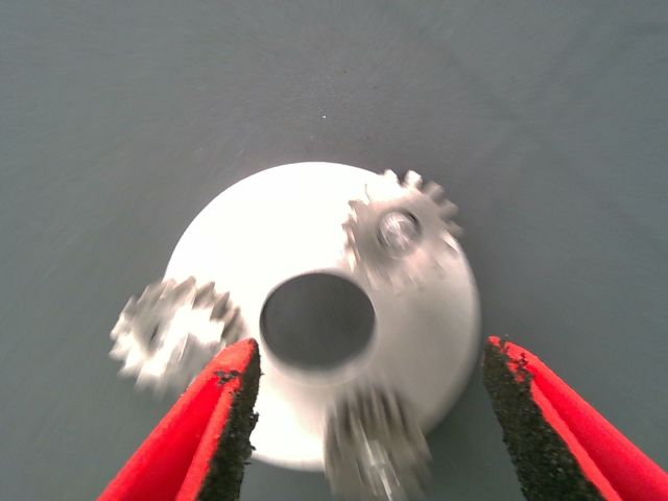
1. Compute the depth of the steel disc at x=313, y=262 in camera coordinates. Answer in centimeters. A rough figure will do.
roughly 16 centimeters
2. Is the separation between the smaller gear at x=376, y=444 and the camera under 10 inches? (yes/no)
yes
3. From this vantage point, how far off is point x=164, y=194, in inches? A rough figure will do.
roughly 6 inches
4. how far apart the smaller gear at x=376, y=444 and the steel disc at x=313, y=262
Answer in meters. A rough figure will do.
roughly 0.07 meters
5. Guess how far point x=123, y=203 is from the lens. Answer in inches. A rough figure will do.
roughly 6 inches
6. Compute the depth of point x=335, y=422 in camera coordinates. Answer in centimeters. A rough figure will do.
roughly 16 centimeters
